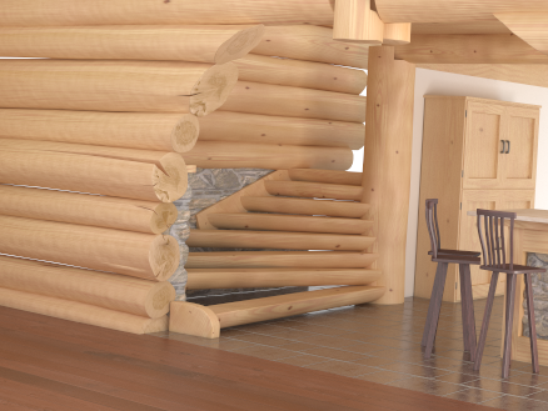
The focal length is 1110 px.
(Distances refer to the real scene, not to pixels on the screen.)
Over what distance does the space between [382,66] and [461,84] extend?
1689mm

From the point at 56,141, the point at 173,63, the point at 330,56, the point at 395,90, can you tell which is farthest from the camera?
the point at 330,56

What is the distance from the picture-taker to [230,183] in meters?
12.6

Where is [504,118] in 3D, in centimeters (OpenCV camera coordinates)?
(281, -107, 1332)

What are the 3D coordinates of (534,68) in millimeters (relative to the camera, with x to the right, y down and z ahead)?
(3596, -1900, 14997)

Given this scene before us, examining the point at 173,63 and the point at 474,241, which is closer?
the point at 173,63

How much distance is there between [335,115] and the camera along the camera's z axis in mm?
13738

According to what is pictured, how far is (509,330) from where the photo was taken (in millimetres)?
8776

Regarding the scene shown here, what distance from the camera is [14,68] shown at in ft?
37.6

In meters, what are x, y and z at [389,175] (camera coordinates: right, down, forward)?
(1.30, -0.34, 12.44)

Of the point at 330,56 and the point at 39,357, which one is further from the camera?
the point at 330,56

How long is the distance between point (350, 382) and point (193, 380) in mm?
1161

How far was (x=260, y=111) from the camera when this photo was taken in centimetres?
1284

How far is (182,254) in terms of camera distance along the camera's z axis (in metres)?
10.4

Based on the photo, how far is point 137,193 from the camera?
1018cm

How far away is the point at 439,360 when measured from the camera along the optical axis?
9.35 metres

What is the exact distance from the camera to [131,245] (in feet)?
33.3

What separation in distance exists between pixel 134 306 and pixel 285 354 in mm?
1572

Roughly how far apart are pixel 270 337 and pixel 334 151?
4.17m

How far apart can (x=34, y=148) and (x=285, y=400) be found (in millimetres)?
4525

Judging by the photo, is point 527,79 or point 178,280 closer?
point 178,280

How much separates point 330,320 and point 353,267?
138 centimetres

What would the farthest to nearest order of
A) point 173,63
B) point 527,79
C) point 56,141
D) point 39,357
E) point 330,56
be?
point 527,79 → point 330,56 → point 56,141 → point 173,63 → point 39,357
